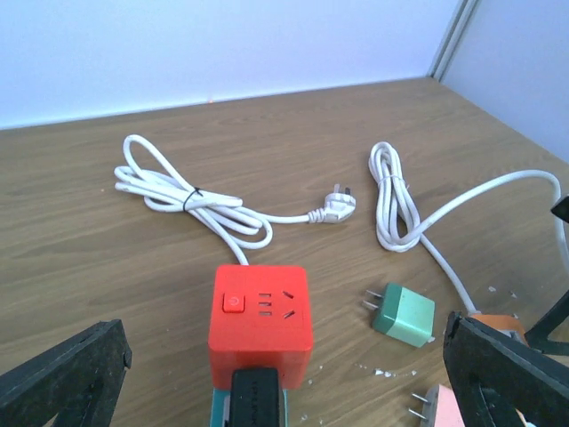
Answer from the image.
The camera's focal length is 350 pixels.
Query: How far away from the viewer does the point at (x=14, y=321) sit?
Result: Close to 0.271 m.
Query: How far away from the viewer does the point at (x=552, y=294) sit?
Result: Close to 0.366 m.
Query: How far away from the viewer does the point at (x=453, y=34) sit?
Result: Close to 0.715 m.
Query: How far away from the viewer does the point at (x=122, y=354) sit?
Result: Close to 0.101 m.
